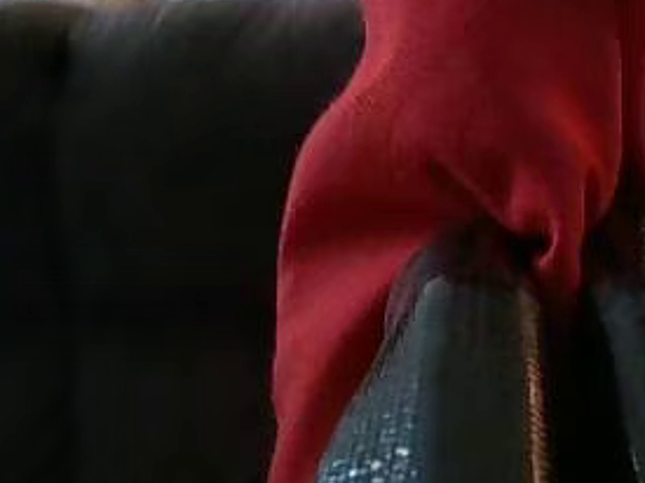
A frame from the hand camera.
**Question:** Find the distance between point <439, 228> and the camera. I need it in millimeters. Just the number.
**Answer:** 88

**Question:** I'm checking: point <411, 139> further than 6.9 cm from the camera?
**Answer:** yes

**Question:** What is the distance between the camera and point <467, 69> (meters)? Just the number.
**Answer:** 0.087

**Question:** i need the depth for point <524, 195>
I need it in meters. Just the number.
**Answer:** 0.081

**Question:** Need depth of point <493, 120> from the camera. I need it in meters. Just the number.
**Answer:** 0.085

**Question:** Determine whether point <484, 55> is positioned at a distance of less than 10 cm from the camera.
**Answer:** yes

